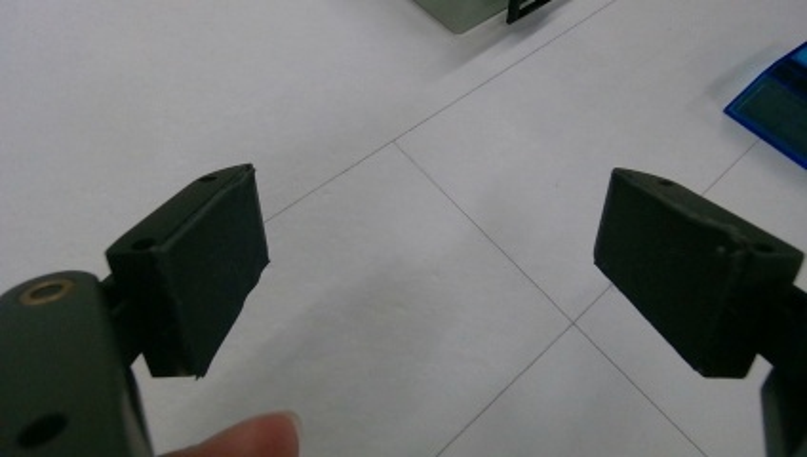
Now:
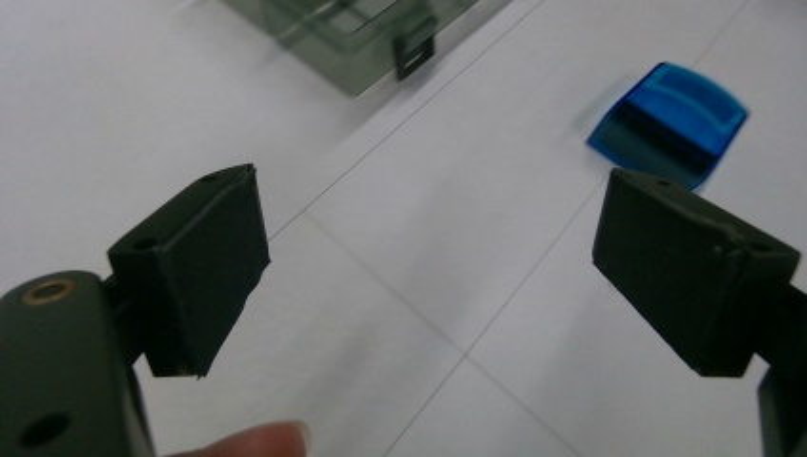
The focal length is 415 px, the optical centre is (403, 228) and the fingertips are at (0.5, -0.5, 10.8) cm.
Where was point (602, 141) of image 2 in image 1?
[744, 112]
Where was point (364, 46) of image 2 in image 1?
out of view
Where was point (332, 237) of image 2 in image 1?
[422, 173]
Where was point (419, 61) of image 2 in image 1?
[534, 5]
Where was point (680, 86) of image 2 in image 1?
out of view
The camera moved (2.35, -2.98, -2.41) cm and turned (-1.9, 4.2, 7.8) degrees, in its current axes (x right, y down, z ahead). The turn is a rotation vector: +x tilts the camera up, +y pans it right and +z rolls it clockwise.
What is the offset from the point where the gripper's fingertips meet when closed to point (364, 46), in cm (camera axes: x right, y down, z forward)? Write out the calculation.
Same point in image 1: out of view, so can't triangulate
Depth ≈ 18.8 cm
Right of the camera = (x − centre x) × depth ÷ focal length = (364 − 403) × 18.8 ÷ 415 = -1.8 cm
Down from the camera = (y − centre y) × depth ÷ focal length = (46 − 228) × 18.8 ÷ 415 = -8.2 cm
Offset = (right, down, depth) − fingertips = (-1.8, -8.2, 18.8) − (0.5, -0.5, 10.8) = (-2.3, -7.7, 8.0) cm
Between the fingers? no
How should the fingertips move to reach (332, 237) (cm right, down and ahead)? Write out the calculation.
Same point in image 1: (422, 173)
Lens distortion: small
With the camera's turn undone = (422, 173) rotated by (1.9, -4.2, -7.8) degrees = (383, 159)
Parallax in y = 159 − 237 = -78 px
Pixels from centre = 159 − 228 = -69 px
Depth = (focal length × move down − pixels from centre × move ahead) ÷ parallax = (415 × (-2.98) − (-69) × (-2.41)) ÷ (-78) = (-1236.7 − 166.29) ÷ (-78) = -1402.99 ÷ (-78) = 18.0 cm
Right of the camera = (x − centre x) × depth ÷ focal length = (332 − 403) × 18.0 ÷ 415 = -3.1 cm
Down from the camera = (y − centre y) × depth ÷ focal length = (237 − 228) × 18.0 ÷ 415 = 0.4 cm
Offset = (right, down, depth) − fingertips = (-3.1, 0.4, 18.0) − (0.5, -0.5, 10.8) = (-3.6, 0.9, 7.2) cm
Between the fingers? no
